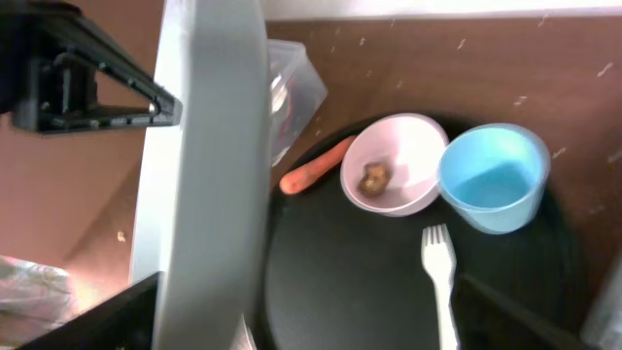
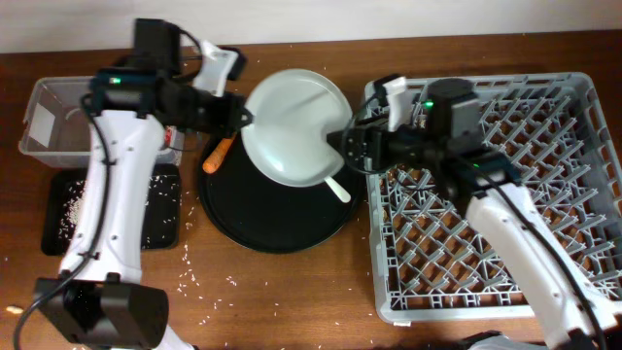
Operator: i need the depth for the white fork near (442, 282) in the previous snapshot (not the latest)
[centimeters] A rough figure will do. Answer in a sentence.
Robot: The depth is 30 cm.
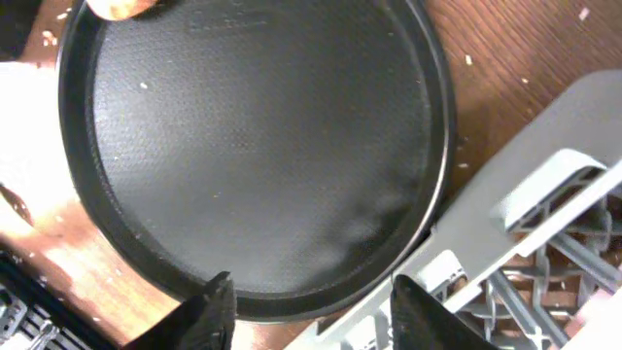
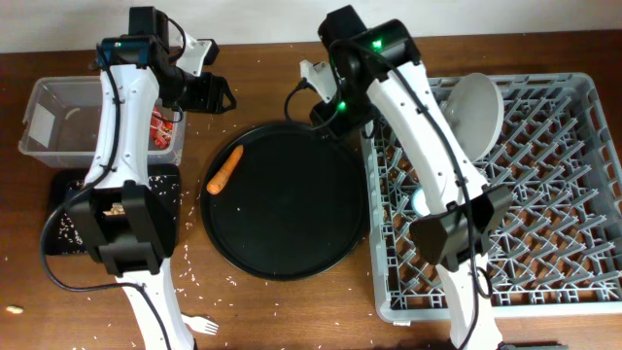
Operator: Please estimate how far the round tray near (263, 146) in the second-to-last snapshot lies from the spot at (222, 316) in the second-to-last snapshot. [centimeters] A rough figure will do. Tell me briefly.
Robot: ~21 cm
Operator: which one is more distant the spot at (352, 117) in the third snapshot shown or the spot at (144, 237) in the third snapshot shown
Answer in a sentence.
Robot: I think the spot at (144, 237) in the third snapshot shown.
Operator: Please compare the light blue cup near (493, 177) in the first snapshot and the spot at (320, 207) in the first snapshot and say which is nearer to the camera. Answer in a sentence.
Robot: Pretty sure it's the light blue cup near (493, 177) in the first snapshot.
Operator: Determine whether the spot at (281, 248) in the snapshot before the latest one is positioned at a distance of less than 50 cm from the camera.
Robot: Yes
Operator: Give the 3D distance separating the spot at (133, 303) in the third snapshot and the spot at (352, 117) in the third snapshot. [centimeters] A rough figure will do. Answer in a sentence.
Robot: The distance is about 33 cm.
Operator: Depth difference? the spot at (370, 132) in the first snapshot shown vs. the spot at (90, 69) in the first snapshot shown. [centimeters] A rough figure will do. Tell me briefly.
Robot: 20 cm.
